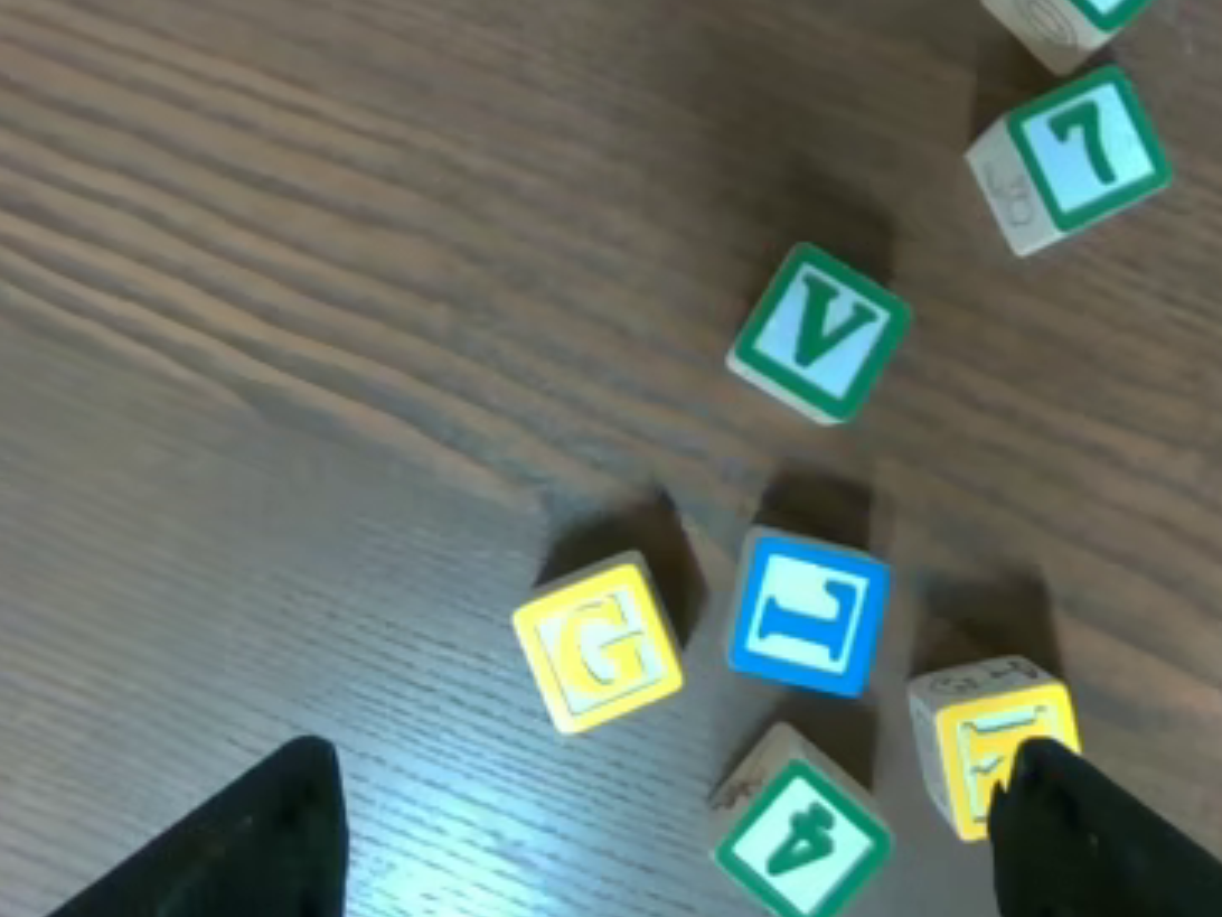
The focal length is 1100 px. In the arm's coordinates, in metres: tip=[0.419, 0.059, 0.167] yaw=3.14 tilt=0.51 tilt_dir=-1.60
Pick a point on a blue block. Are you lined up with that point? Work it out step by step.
Blue block: pixel (807, 616)
Spot straight below the gripper: (647, 605)
Gap right in the image ≈ 0.035 m
Gap up in the image ≈ -0.002 m
Image right, in the arm's axes = (cos(yaw), sin(yaw)) = (cos(3.14), sin(3.14)) = (-1.000, 0.002)
Image up, in the arm's axes = (-sin(yaw), cos(yaw)) = (-0.002, -1.000)
Move = gap right * image right + gap up * image up = 0.035 * (-1.000, 0.002) + (-0.002) * (-0.002, -1.000) = (-0.035, 0.002) m
Target = tip + move = (0.419, 0.059) + (-0.035, 0.002) = (0.384, 0.061) m
Distance to move = sqrt((-0.035)^2 + 0.002^2) = 0.035 m
Lined up (within 0.02 m)? 0.035 >= 0.02, so no
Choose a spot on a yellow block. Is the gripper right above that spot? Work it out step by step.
Yellow block: pixel (592, 629)
Spot straight below the gripper: (647, 605)
Gap right in the image ≈ -0.012 m
Gap up in the image ≈ -0.005 m
Image right, in the arm's axes = (cos(yaw), sin(yaw)) = (cos(3.14), sin(3.14)) = (-1.000, 0.002)
Image up, in the arm's axes = (-sin(yaw), cos(yaw)) = (-0.002, -1.000)
Move = gap right * image right + gap up * image up = -0.012 * (-1.000, 0.002) + (-0.005) * (-0.002, -1.000) = (0.012, 0.005) m
Target = tip + move = (0.419, 0.059) + (0.012, 0.005) = (0.431, 0.064) m
Distance to move = sqrt(0.012^2 + 0.005^2) = 0.013 m
Lined up (within 0.02 m)? 0.013 < 0.02, so yes
